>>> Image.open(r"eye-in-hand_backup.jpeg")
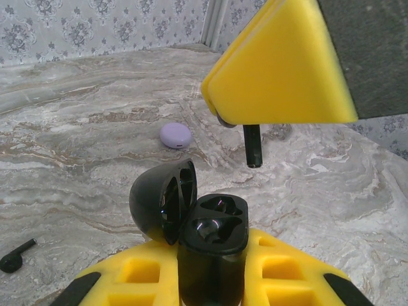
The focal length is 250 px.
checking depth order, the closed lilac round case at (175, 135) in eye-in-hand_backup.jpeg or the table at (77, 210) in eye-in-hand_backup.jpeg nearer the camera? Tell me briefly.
The table is closest.
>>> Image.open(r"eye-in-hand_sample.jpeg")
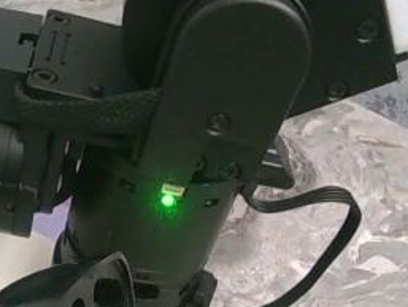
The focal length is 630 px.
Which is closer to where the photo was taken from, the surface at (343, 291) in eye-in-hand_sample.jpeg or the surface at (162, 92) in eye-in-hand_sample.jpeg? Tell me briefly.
The nearer one is the surface at (162, 92) in eye-in-hand_sample.jpeg.
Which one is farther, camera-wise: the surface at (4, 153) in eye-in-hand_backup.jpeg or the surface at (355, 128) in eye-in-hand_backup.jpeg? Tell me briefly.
Probably the surface at (355, 128) in eye-in-hand_backup.jpeg.
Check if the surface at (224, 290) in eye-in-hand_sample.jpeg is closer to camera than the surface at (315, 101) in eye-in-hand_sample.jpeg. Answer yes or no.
No.
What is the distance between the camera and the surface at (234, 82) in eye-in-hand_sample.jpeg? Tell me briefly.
Estimated at 16.0 cm.
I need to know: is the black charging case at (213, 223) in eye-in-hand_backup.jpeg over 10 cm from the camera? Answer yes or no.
No.
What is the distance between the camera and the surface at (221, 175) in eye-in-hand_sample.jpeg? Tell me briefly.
Close to 18.4 cm.
